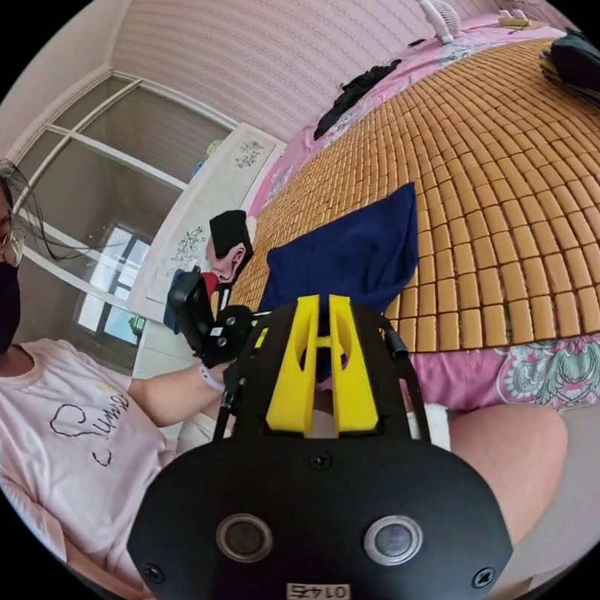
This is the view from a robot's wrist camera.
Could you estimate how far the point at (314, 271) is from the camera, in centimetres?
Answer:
44.9 cm
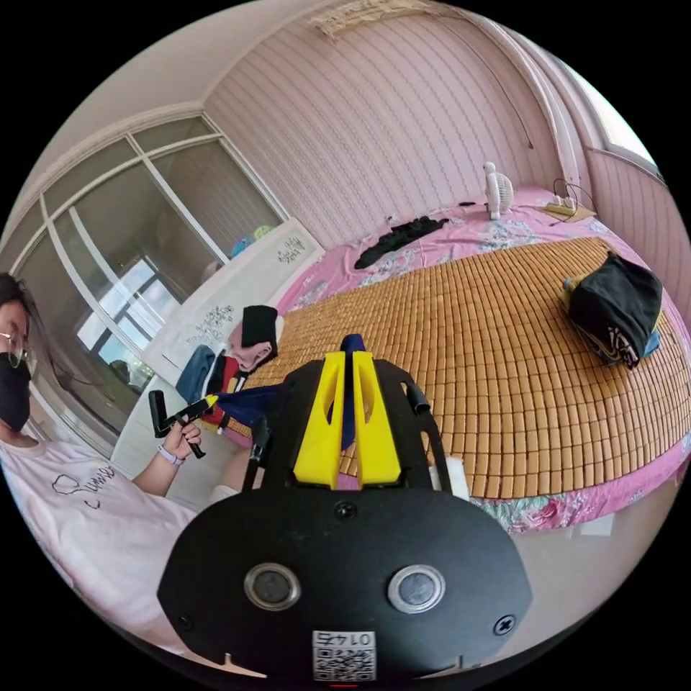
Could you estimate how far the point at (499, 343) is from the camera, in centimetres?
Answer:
44.1 cm
